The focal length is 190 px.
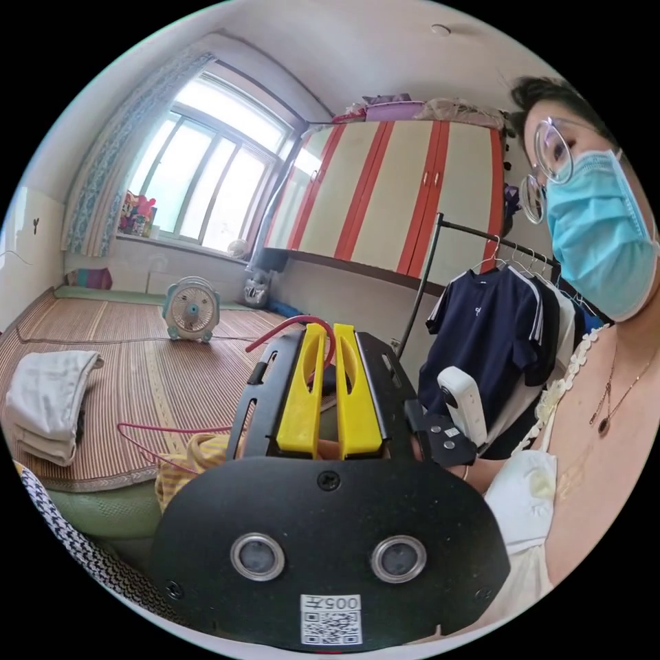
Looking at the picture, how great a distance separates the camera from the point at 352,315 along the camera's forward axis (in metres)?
2.202

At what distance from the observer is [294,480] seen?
0.046m

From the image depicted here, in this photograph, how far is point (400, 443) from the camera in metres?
0.062

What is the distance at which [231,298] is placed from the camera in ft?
7.666

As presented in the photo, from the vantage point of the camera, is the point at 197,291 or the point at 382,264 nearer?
the point at 197,291

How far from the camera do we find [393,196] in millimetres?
1297

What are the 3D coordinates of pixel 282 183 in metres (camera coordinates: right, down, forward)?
(-0.623, -1.830, 1.928)

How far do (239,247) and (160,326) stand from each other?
1.734m

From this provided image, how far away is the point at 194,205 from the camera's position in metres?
1.753

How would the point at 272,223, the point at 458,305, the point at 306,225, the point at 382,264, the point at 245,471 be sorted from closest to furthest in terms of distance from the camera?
the point at 245,471, the point at 458,305, the point at 382,264, the point at 306,225, the point at 272,223

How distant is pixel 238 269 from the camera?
2311mm

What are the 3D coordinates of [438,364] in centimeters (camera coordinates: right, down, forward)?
(56.6, 17.3, 94.7)

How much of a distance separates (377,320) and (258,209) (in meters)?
2.334

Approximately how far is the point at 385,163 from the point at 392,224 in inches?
25.83

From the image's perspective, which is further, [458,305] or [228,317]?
[228,317]

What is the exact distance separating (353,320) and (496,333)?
5.302 ft

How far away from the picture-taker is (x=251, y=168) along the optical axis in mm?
2098

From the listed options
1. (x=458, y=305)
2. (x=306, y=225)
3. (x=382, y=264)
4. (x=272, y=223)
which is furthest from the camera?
(x=272, y=223)

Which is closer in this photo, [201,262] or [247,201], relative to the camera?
[201,262]

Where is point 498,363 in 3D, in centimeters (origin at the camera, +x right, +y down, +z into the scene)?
(65.9, 12.3, 60.1)

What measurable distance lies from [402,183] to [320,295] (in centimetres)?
156.8

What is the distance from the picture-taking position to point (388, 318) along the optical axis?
1.995 meters

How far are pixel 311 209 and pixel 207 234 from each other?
1.542 m
